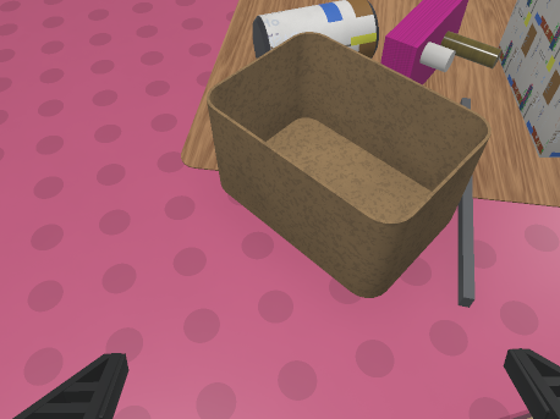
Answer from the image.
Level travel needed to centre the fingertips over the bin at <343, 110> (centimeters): 23
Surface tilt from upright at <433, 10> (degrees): 90
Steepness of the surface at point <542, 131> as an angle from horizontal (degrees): 90
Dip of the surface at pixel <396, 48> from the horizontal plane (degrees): 89
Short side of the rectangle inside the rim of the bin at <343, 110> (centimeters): 12
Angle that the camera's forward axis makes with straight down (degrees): 37
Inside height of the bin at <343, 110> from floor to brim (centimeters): 10
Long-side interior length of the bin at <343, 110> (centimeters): 18
